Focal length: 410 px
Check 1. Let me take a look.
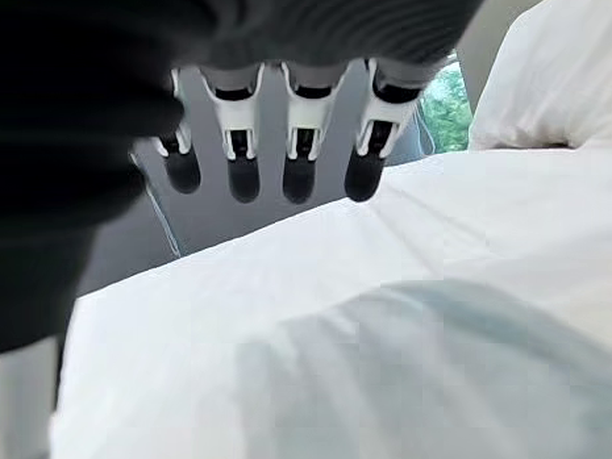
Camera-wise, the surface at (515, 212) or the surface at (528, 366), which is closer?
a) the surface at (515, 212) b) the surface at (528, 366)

b

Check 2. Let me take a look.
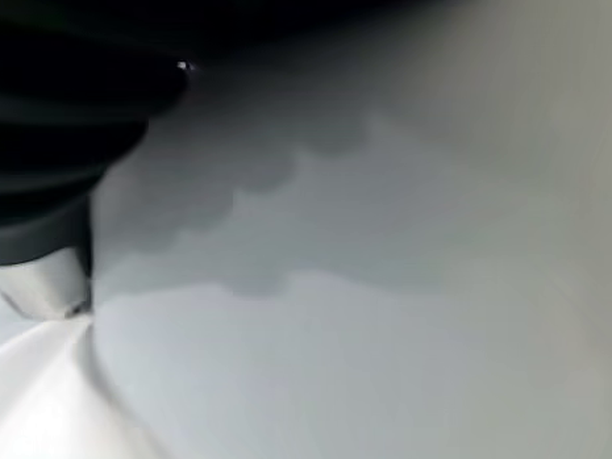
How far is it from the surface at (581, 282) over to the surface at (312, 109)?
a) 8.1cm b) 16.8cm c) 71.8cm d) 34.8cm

a

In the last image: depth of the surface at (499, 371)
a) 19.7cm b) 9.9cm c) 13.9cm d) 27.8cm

b

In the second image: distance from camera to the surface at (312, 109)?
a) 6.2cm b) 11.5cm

b

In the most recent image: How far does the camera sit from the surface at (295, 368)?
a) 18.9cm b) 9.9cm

b

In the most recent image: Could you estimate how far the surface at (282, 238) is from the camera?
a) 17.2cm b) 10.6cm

b

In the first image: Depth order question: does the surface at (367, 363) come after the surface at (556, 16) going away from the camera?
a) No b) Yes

a

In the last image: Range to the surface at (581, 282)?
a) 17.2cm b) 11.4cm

b

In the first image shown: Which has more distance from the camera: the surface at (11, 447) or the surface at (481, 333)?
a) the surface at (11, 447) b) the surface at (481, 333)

b

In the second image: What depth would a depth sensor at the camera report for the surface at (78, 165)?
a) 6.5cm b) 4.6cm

a

